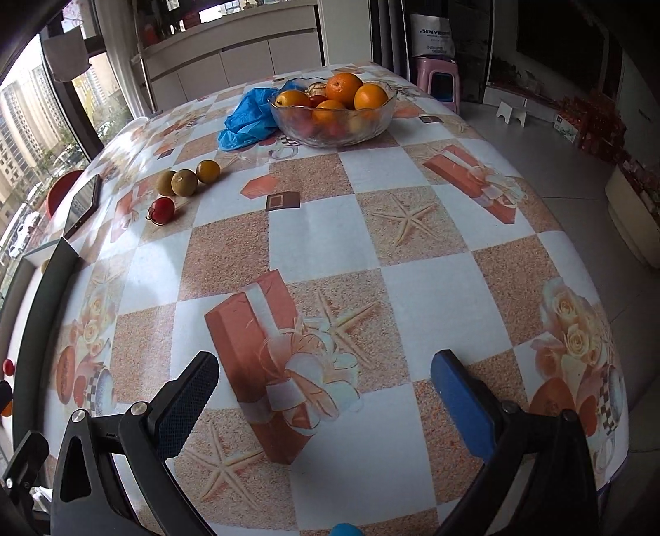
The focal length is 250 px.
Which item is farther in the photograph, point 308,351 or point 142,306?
point 142,306

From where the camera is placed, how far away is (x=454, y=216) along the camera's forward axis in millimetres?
157

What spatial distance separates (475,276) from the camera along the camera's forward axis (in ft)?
0.435

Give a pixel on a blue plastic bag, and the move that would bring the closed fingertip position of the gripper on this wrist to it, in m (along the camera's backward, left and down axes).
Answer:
[248, 118], offset (-0.098, 0.084, -0.216)

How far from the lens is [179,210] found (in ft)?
0.641

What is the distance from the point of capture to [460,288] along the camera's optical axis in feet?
0.428

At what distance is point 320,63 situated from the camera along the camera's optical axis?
1.098 metres

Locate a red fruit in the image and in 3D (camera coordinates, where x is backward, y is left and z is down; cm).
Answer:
(162, 209), at (-17.7, 13.7, -6.1)

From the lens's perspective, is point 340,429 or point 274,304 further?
point 274,304

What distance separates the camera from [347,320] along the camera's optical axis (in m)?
0.129

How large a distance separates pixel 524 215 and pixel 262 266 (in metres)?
0.199

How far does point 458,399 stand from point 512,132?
223.0cm

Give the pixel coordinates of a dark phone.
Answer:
(85, 202)

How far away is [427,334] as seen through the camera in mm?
120

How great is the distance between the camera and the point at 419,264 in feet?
0.464

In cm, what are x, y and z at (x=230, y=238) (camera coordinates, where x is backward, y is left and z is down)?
(-16.7, 6.5, -3.0)

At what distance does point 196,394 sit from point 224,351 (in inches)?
1.58

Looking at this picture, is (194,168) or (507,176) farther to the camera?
(194,168)

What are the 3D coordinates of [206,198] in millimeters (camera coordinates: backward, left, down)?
(-198, 104, -73)

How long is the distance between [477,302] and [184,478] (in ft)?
0.618
